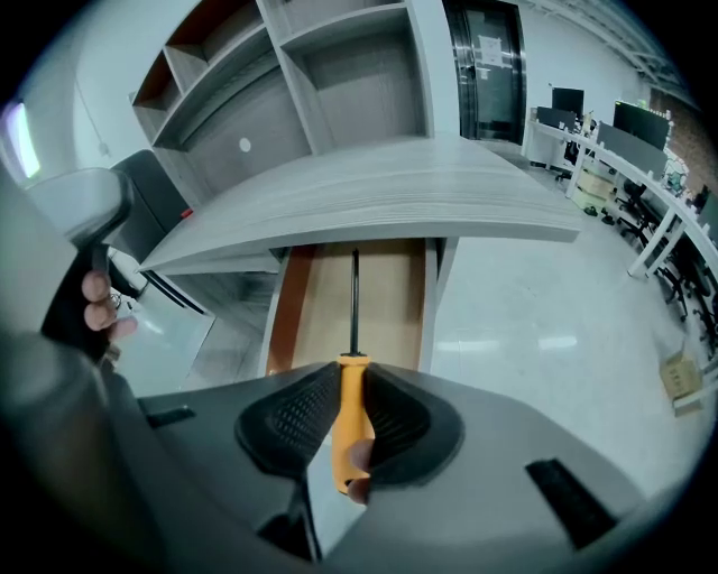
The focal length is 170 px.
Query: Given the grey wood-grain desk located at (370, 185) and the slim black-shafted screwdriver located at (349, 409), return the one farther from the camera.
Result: the grey wood-grain desk
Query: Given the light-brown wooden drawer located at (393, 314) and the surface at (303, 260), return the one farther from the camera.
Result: the surface at (303, 260)
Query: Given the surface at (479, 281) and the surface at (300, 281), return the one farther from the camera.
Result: the surface at (479, 281)
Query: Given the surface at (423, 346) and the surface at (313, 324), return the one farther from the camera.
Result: the surface at (313, 324)
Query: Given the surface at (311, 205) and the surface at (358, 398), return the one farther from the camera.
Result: the surface at (311, 205)
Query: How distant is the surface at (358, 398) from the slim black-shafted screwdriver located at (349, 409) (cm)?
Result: 1.0 cm
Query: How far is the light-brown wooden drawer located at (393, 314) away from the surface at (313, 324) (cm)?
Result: 11.8 cm
